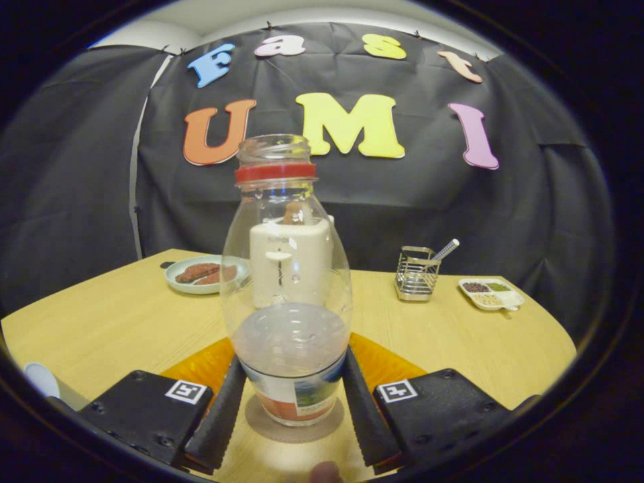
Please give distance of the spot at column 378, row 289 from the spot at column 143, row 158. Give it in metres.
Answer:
roughly 1.158 m
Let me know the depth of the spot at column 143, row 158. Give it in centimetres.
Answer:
roughly 72.5 cm
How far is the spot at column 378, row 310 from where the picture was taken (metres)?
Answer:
roughly 0.364 m
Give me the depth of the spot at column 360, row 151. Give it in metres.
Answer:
roughly 0.614 m
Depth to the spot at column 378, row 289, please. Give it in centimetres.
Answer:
roughly 45.0 cm
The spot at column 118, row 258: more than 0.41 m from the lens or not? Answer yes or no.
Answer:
yes
